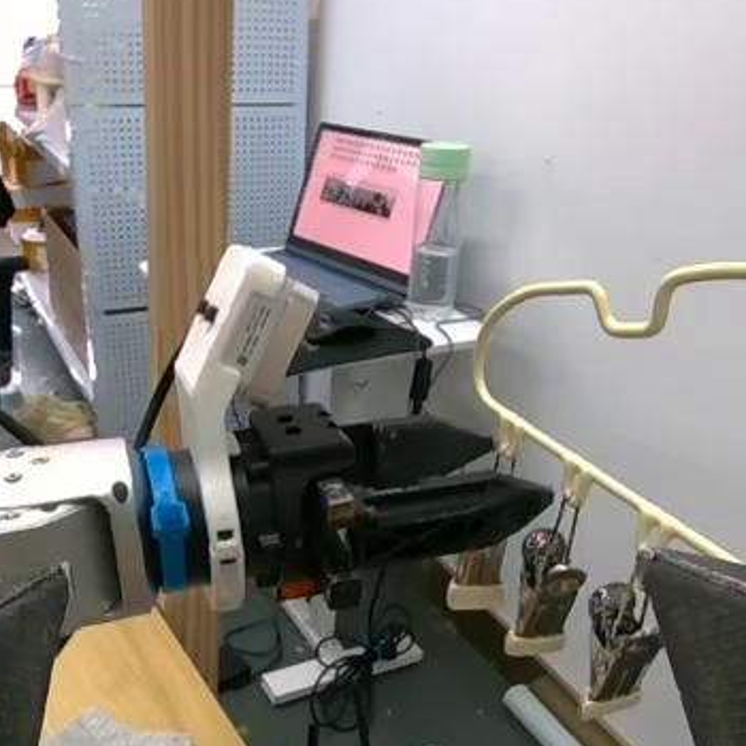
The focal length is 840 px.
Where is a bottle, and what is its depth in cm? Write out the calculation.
Pixel: (444, 165)
Edges: (430, 320), (446, 144)
Apparent size = sqrt((446 - 430)**2 + (320 - 144)**2) = 177 px
Physical size ~ 25.9 cm
Distance = focal length * physical size / apparent size = 840 * 25.9 / 177 = 122.9 cm
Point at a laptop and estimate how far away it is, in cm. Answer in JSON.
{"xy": [359, 209], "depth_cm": 145.6}
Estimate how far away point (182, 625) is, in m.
0.62
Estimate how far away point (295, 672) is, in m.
1.44
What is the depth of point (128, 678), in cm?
53.9
